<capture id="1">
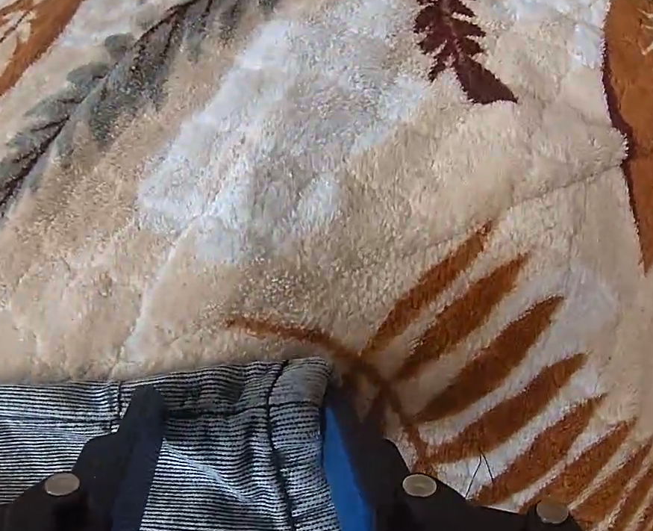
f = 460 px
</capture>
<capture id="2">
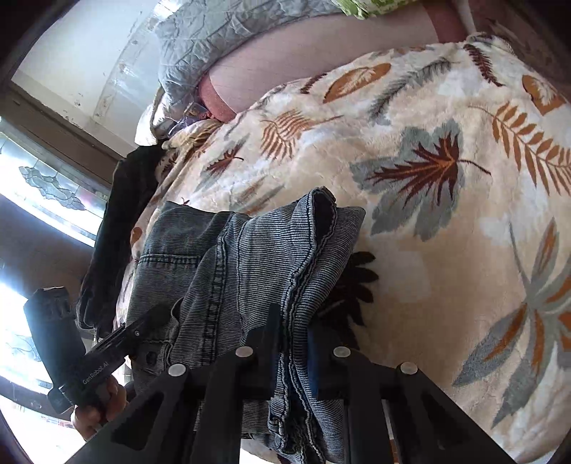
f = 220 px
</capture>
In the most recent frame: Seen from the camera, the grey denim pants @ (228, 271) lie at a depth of 16.5 centimeters.
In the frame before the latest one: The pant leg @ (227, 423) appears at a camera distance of 11.3 centimeters.
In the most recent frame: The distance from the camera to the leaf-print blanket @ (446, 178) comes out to 16.0 centimeters.
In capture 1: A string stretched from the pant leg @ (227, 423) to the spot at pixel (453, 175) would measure 10.1 centimeters.
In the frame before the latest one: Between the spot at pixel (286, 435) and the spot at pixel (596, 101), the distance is 16.2 centimeters.
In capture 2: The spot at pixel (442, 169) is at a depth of 16.6 centimeters.
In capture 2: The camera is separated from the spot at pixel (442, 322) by 12.5 centimeters.
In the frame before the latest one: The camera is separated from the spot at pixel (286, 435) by 10.9 centimeters.
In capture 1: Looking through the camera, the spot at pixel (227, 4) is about 17.2 centimeters away.
